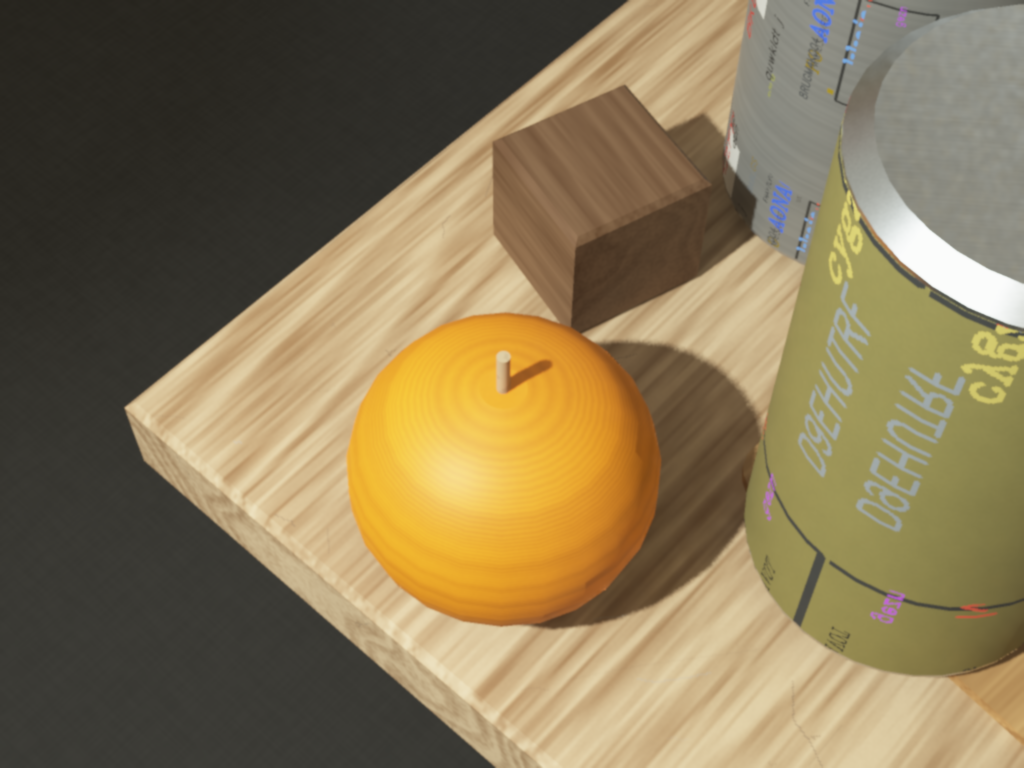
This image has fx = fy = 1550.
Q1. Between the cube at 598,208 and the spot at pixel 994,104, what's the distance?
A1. 118 millimeters or so.

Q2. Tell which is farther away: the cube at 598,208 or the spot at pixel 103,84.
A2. That's the spot at pixel 103,84.

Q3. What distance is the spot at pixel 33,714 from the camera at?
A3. It's 1136 millimeters away.

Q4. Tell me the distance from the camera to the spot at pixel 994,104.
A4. 231 millimeters.

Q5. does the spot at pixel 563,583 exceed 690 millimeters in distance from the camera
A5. nope

